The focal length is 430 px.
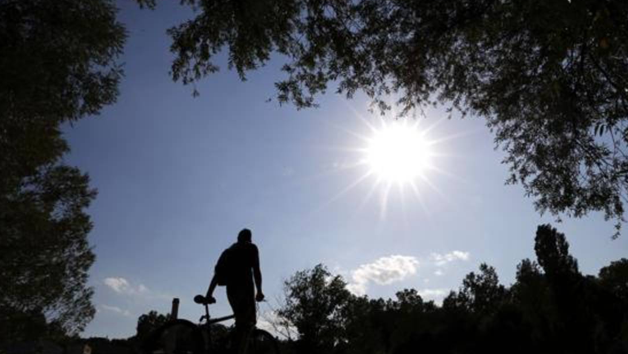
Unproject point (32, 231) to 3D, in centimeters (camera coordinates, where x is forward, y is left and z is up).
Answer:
(1883, 1205, -235)

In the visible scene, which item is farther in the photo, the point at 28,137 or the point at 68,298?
the point at 68,298

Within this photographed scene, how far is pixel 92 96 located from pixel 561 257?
169 ft

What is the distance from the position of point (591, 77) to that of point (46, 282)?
74.6ft

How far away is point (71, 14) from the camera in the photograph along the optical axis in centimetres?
1229

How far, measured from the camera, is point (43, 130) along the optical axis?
16220 mm

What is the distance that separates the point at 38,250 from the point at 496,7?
2042 cm

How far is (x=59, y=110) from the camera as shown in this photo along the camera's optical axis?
43.0 feet

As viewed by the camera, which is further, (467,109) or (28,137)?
(28,137)

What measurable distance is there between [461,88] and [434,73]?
947mm

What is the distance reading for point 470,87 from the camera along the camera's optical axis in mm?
11628

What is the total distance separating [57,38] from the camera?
1219cm

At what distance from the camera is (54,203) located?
21.8 metres

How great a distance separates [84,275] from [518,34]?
73.8ft

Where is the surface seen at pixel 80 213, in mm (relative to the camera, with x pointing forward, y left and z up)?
(22687, 12100, -1888)

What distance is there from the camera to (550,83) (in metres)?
9.38

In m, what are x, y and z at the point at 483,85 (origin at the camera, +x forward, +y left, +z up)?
(11.53, -4.60, 2.48)

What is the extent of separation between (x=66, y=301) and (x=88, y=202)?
506 cm

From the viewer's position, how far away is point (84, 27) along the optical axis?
12489 mm

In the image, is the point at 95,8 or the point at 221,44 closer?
the point at 221,44

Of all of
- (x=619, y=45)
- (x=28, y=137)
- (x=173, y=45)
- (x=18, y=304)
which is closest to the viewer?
(x=619, y=45)

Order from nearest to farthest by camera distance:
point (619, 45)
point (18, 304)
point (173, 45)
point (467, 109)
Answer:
1. point (619, 45)
2. point (173, 45)
3. point (467, 109)
4. point (18, 304)

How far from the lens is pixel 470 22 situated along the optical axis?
347 inches
